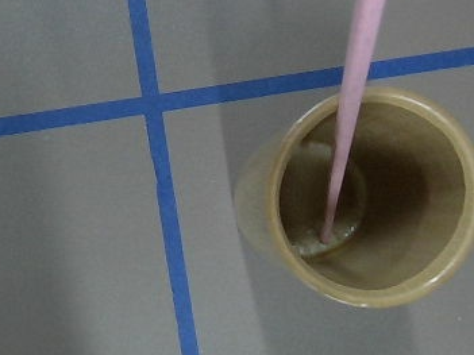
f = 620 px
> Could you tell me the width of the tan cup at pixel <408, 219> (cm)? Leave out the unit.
8.0
